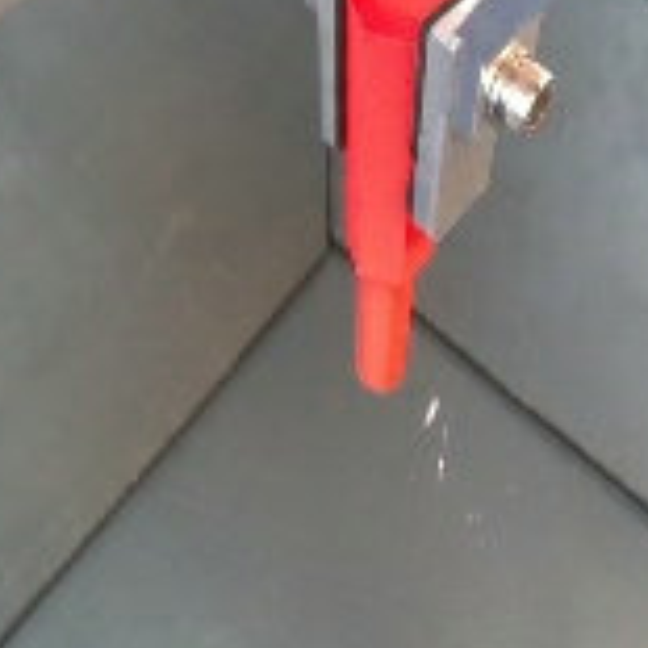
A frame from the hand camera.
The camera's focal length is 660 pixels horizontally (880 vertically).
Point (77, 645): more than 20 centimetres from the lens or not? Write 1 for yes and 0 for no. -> 1
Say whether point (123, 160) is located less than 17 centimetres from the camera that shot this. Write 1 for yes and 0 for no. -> 0
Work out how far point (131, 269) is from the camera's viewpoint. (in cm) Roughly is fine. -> 40 centimetres.
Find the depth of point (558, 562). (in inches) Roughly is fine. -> 15 inches.
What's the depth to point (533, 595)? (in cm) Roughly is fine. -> 37 centimetres.
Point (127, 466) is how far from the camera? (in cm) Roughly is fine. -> 40 centimetres.
